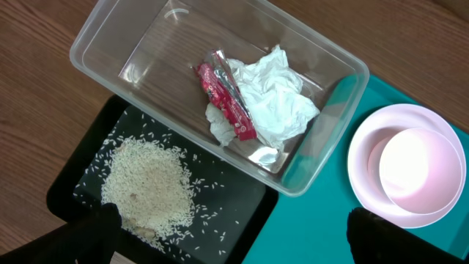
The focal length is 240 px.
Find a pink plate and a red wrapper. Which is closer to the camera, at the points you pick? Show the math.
Pink plate: at (359, 157), depth ≈ 36.6 cm
Red wrapper: at (228, 99), depth ≈ 32.3 cm
Depths: 32.3 < 36.6
Closer to the camera: red wrapper
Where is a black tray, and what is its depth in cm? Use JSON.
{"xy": [234, 198], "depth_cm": 36.1}
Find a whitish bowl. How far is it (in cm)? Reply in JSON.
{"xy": [418, 169], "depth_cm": 37.1}
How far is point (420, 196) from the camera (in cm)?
36.2
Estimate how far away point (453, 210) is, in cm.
37.9
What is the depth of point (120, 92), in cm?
27.3
